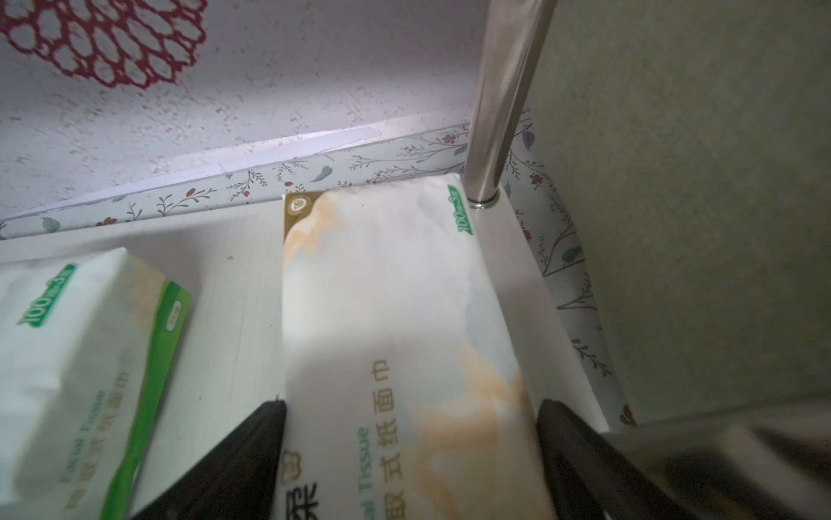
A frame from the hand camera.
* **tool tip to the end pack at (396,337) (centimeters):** 2.5
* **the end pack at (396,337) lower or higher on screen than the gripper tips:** higher
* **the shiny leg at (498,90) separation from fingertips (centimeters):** 14.6
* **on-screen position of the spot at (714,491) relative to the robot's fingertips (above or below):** below
